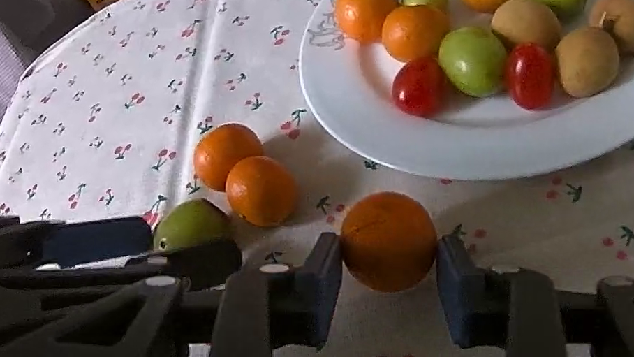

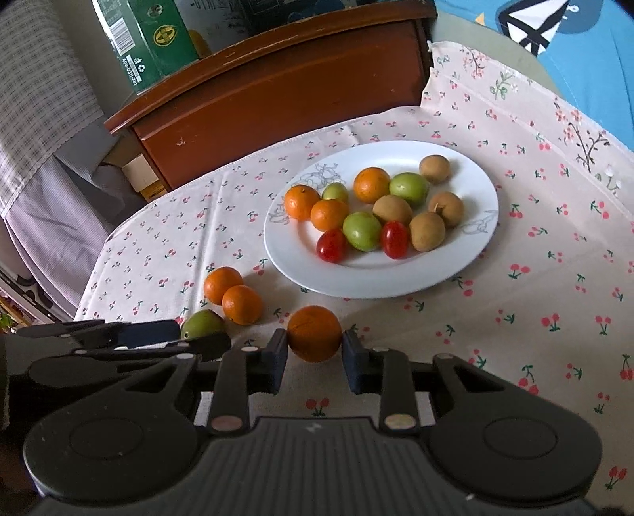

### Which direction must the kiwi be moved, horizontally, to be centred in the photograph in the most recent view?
Left.

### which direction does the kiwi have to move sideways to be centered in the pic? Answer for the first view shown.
Left.

